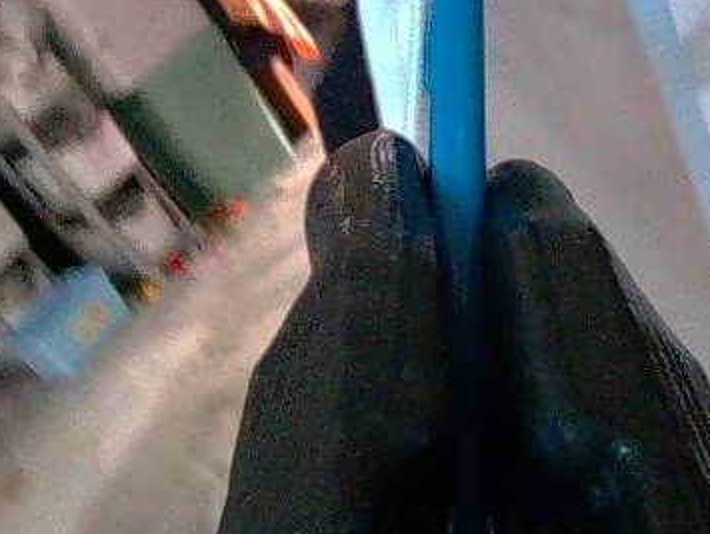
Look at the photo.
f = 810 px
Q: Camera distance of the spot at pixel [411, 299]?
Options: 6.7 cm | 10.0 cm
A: 6.7 cm
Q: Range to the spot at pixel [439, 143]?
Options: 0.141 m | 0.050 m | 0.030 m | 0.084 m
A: 0.084 m
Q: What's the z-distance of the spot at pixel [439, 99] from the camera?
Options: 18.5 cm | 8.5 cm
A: 8.5 cm
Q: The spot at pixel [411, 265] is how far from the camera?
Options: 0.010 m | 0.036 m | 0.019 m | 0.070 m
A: 0.070 m
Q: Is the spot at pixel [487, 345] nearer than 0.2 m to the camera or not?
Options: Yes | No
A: Yes
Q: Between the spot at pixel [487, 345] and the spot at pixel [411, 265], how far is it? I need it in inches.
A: 0.4 in
